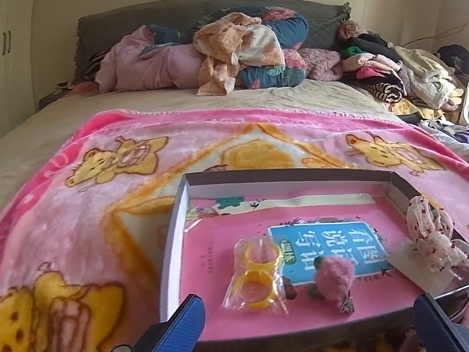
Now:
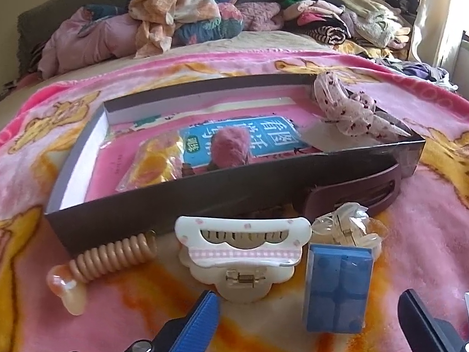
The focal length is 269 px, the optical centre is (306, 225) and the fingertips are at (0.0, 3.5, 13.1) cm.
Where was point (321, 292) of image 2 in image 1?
out of view
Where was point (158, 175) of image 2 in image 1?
[266, 298]
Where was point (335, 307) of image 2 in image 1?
out of view
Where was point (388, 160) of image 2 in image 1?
[463, 299]
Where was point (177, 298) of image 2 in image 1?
out of view
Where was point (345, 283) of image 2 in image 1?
out of view
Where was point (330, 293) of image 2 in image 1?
out of view
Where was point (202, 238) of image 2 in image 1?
out of view
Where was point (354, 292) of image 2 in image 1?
out of view
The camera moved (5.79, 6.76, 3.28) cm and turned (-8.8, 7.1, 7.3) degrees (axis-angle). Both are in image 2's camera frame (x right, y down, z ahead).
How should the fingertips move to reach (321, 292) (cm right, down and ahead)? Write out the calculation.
Same point in image 1: out of view, so can't triangulate
Depth ~ 12.1 cm
Right of the camera = (x - centre x) * depth / focal length = (321 - 306) * 12.1 / 269 = 0.7 cm
Down from the camera = (y - centre y) * depth / focal length = (292 - 225) * 12.1 / 269 = 3.0 cm
Offset = (right, down, depth) - fingertips = (0.7, 3.0, 12.1) - (0.0, 3.5, 13.1) = (0.7, -0.5, -1.0) cm
If I closed now, would that point be between the fingertips? yes
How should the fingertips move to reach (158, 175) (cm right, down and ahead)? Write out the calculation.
Same point in image 1: (266, 298)
Lens distortion: too large to triangulate
Depth ~ 17.7 cm
Right of the camera ~ -11.1 cm
Down from the camera ~ -3.7 cm
Offset = (right, down, depth) - fingertips = (-11.1, -3.7, 17.7) - (0.0, 3.5, 13.1) = (-11.1, -7.2, 4.6) cm
If I closed now, would that point be between the fingertips? no
